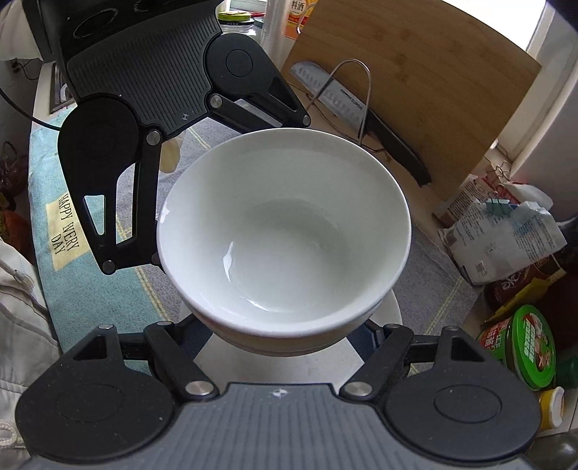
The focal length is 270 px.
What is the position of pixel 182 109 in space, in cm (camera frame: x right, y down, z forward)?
(-4.9, -6.9, 11.6)

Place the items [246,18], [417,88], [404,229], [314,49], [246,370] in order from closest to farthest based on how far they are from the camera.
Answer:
[404,229]
[246,370]
[417,88]
[314,49]
[246,18]

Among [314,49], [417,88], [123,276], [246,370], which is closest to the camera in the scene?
[246,370]

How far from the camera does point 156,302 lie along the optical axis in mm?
232

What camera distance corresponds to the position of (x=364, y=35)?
29.1 centimetres

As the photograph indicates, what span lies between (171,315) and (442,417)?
233mm

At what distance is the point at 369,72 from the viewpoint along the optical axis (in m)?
0.28

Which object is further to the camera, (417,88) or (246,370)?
(417,88)

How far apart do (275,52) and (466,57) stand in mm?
364

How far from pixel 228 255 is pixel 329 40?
1.305 ft

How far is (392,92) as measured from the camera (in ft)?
0.99

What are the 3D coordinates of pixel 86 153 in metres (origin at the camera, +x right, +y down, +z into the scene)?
(-0.089, -0.043, 0.095)

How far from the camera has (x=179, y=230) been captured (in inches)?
4.43

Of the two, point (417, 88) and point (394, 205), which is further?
point (417, 88)

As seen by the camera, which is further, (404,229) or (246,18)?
(246,18)

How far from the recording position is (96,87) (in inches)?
3.34

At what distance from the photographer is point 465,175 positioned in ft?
0.90

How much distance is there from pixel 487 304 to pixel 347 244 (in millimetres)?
313

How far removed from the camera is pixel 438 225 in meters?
0.35

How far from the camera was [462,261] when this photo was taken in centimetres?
29.5

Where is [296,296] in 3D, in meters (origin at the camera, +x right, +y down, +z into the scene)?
(0.008, 0.024, 0.128)

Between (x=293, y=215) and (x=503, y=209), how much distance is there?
0.28 m

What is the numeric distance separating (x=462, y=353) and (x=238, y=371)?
180 mm
